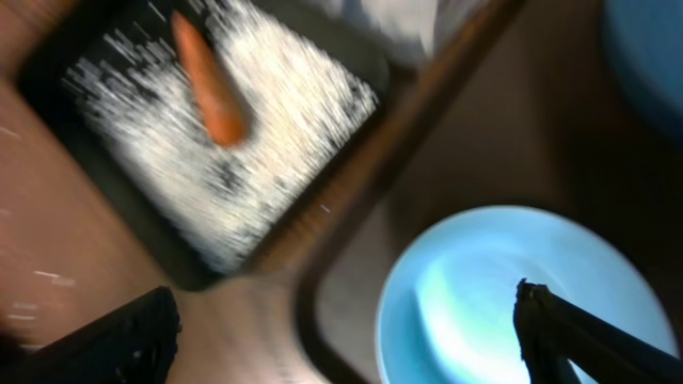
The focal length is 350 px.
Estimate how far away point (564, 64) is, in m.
0.222
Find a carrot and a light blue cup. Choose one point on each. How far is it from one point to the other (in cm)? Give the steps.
Carrot: pixel (219, 107), depth ≈ 24.3 cm
Light blue cup: pixel (444, 331), depth ≈ 19.6 cm
Difference in the image plane ≈ 20.0 cm
Depth difference = 24.3 - 19.6 = 4.7 cm
Distance = √(difference in the image plane² + depth difference²) = √(20.0² + 4.7²) = 20.5 cm
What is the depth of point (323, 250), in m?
0.226
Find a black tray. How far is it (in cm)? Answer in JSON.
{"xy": [98, 15], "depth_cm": 30.1}
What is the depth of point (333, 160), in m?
0.239
